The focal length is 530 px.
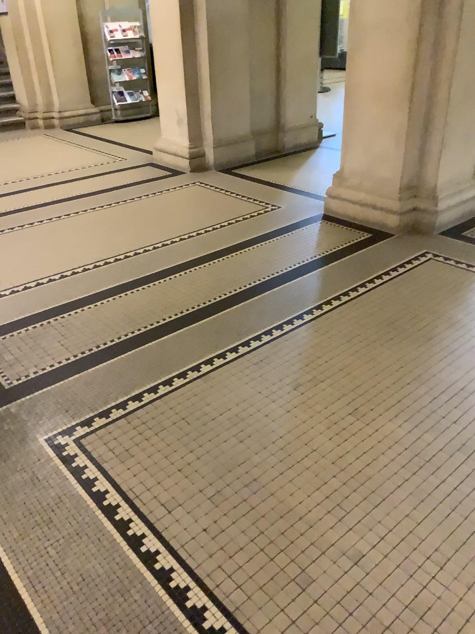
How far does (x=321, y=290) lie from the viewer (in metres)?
3.17

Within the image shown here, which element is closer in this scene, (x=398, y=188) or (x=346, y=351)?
(x=346, y=351)

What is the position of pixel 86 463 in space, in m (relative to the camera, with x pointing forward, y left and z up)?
(1.96, 0.56, -0.57)

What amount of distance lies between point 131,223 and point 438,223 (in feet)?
7.87

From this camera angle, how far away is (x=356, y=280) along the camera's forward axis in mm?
3277

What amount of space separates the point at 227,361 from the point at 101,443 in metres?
0.73

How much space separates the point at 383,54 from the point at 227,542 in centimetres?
331

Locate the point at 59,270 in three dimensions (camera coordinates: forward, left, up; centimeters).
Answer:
(353, 119, 27)

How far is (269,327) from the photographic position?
280cm

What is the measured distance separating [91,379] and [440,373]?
1.59 meters

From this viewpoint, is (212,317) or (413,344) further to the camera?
(212,317)

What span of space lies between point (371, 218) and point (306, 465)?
259 cm

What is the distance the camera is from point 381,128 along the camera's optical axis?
3814mm

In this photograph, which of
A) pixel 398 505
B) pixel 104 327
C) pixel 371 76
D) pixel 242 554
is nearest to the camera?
pixel 242 554

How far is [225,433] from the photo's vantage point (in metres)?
2.09

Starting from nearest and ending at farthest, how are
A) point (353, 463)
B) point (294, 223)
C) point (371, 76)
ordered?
1. point (353, 463)
2. point (371, 76)
3. point (294, 223)

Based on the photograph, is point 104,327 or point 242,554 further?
point 104,327

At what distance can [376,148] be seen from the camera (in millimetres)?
3906

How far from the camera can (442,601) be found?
1.47 meters

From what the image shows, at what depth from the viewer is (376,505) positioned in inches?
69.3

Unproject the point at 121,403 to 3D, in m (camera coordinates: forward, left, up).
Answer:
(2.27, 0.50, -0.40)

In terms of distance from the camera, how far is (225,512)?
5.74ft

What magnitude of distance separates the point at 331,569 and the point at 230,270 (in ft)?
7.20
